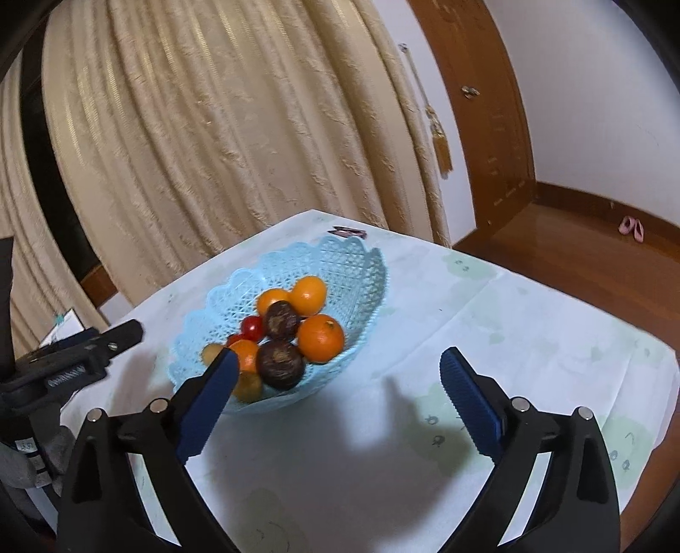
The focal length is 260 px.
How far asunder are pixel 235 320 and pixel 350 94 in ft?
2.749

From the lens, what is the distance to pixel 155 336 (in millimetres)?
376

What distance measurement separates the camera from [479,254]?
148.2 centimetres

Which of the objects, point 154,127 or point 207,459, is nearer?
point 207,459

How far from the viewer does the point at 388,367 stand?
0.183 m

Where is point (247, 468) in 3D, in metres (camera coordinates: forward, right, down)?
(0.144, -0.065, 0.137)

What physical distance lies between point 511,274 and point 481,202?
144.8 centimetres

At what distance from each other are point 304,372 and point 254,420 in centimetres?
6.0

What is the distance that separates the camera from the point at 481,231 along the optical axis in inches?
57.50

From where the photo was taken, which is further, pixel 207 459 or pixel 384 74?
pixel 384 74

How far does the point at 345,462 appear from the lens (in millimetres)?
132

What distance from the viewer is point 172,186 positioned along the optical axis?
654 mm

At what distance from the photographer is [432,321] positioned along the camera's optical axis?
0.204 meters

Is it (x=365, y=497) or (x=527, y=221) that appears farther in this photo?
(x=527, y=221)

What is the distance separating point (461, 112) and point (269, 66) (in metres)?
1.054

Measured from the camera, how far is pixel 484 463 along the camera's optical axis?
99mm

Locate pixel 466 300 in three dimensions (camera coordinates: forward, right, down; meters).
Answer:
(0.207, 0.112, 0.019)

